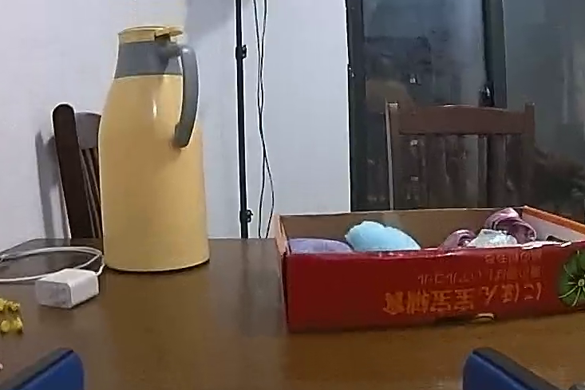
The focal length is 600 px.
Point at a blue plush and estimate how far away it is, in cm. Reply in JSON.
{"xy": [368, 234], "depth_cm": 68.5}
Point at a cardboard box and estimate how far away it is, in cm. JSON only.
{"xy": [395, 288], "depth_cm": 50.8}
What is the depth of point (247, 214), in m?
2.158
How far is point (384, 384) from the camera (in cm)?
40.4
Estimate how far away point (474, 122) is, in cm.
147.6
